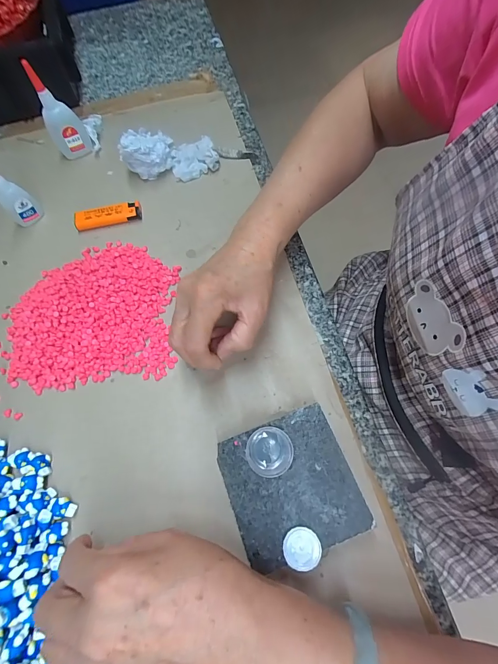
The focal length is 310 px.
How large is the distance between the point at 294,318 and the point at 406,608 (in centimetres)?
24.7

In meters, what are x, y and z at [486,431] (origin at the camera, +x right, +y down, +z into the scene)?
(0.146, 0.061, 0.191)

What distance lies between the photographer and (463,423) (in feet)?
0.67

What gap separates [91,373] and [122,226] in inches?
7.52

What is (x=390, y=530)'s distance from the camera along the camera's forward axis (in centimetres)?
24.8

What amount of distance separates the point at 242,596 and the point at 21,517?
0.662 feet

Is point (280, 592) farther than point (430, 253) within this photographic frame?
No

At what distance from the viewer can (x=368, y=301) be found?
38.5 centimetres

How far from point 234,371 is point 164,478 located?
0.366 ft

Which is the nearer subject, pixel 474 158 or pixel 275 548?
pixel 474 158

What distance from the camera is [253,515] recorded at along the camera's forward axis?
0.24 metres

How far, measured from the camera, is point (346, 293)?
1.428ft

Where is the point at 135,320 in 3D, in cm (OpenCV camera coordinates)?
(-12.0, -1.2, 32.6)

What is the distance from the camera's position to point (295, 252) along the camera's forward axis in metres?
0.37

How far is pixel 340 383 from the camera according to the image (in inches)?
11.83

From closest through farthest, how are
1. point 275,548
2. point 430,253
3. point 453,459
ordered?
1. point 430,253
2. point 275,548
3. point 453,459

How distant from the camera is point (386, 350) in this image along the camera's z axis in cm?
31.4

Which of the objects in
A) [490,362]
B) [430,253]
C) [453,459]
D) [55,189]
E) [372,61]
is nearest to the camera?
[490,362]

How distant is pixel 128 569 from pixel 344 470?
16.2 cm

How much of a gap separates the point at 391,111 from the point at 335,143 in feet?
0.18

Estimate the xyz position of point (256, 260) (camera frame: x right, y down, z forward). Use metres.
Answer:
(0.006, -0.061, 0.263)

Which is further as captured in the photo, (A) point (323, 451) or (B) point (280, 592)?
(A) point (323, 451)

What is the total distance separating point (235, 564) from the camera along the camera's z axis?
0.603 ft
